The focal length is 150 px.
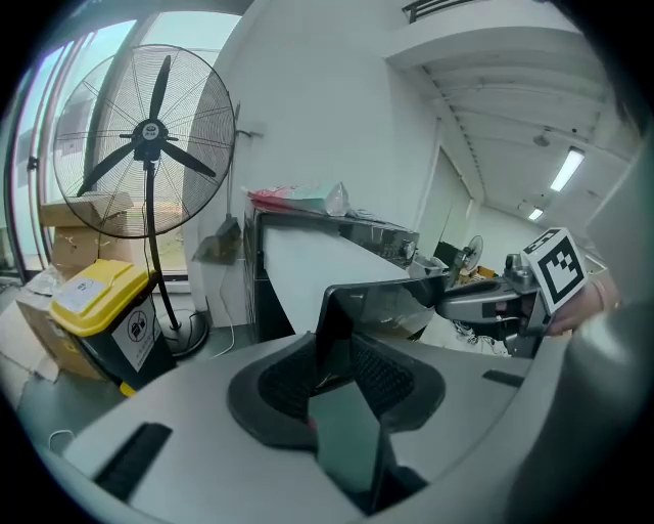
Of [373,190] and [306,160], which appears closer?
[306,160]

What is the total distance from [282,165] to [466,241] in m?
6.16

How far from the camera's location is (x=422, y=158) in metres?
1.49

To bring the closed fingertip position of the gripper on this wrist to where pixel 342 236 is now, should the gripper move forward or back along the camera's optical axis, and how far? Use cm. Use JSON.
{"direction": "forward", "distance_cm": 24.9}

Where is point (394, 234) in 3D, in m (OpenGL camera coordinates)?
(0.203, 0.077, -0.448)

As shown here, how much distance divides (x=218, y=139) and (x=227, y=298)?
84.1cm

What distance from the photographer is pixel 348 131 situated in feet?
3.08

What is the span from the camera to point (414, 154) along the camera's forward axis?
4.543ft

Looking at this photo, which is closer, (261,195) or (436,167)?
(261,195)

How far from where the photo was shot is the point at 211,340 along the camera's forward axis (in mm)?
751

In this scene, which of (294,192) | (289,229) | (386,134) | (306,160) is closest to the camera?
(289,229)

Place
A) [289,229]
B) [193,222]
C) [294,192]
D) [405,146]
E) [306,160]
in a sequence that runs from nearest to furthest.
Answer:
1. [289,229]
2. [294,192]
3. [193,222]
4. [306,160]
5. [405,146]

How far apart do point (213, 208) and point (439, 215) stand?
11.427 ft

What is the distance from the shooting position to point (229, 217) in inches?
30.23

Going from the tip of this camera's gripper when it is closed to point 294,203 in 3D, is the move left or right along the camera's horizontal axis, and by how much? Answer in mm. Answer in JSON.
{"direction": "left", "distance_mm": 85}

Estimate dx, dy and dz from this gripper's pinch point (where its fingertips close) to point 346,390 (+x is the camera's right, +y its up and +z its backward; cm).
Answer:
(9.3, -66.4, -58.6)

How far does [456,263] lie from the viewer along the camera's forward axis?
208.0cm

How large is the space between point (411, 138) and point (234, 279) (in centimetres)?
204.0

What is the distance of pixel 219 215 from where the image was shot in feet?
2.45

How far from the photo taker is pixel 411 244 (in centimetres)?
51.2

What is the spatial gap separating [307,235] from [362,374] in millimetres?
250

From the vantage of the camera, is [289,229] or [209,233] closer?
[289,229]

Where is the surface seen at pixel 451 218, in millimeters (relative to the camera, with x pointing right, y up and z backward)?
(2934, 991, -3063)

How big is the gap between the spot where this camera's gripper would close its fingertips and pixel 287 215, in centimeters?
23.7

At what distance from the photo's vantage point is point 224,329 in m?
0.86

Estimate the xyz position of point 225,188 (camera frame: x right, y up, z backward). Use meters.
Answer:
(-0.559, 0.386, -0.703)

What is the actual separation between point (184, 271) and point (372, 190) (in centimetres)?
177.7
